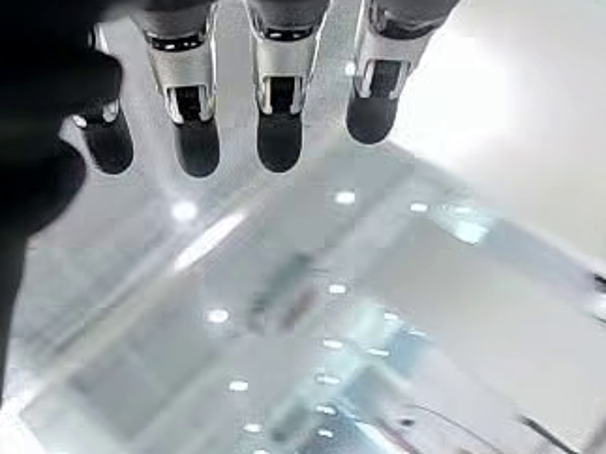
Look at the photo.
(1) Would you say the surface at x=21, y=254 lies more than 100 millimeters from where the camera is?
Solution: no
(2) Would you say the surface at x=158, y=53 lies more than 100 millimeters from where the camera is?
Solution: yes
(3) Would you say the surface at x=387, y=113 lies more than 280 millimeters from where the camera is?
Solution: no
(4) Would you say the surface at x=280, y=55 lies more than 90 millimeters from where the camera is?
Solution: yes
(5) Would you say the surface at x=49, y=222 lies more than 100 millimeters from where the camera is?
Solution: no
